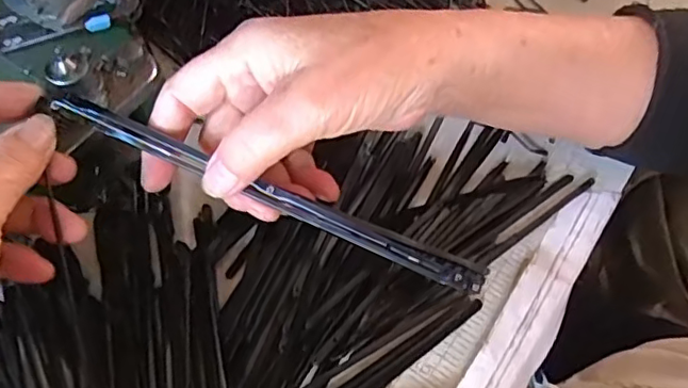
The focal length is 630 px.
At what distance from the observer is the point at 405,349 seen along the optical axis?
0.881 ft

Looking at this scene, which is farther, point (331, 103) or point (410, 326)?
point (410, 326)

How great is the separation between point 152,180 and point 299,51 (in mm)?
82

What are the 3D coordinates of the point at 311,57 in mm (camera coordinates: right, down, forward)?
(-12, -52, 237)

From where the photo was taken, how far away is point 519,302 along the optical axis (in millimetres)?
279

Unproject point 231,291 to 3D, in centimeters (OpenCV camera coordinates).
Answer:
(-5.0, 4.3, 27.9)

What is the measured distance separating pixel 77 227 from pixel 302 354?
10.4 centimetres

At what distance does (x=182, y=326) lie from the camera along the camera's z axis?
0.864 ft

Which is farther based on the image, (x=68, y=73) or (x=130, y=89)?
(x=130, y=89)

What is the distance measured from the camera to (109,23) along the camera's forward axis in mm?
319

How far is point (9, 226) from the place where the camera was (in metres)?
0.243

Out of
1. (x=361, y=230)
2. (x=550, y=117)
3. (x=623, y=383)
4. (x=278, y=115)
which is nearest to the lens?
(x=278, y=115)

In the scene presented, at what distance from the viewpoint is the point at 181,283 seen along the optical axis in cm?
27.2

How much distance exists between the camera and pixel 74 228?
0.241m

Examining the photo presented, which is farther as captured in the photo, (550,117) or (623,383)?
(623,383)

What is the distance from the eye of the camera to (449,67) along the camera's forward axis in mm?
247

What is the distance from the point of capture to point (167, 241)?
0.287 m

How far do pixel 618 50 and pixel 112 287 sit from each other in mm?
242

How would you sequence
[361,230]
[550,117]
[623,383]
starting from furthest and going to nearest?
[623,383] > [550,117] > [361,230]

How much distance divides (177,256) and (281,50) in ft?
0.342

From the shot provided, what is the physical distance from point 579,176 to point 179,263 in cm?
20.2

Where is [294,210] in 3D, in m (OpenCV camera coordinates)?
(-0.020, 0.007, 0.259)

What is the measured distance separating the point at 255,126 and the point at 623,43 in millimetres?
165
